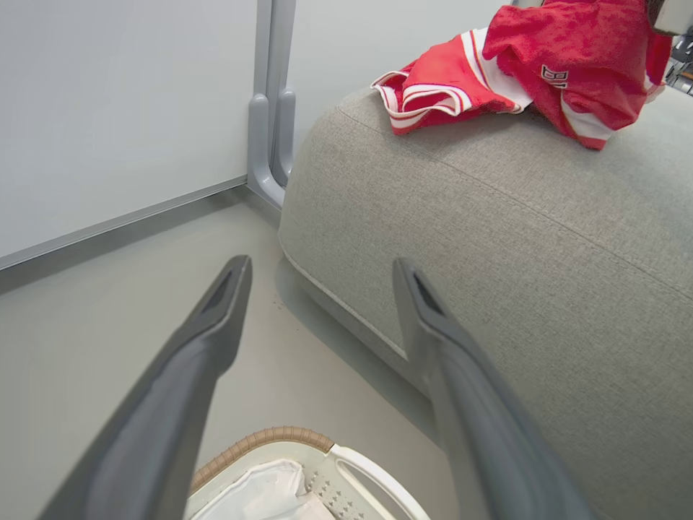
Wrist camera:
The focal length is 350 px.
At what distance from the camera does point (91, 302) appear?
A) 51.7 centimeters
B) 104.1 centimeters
A)
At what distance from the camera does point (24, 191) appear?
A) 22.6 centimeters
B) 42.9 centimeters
B)
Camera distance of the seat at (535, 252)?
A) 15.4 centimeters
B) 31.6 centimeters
B)
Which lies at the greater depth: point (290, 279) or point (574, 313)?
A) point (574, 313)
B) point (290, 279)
B)
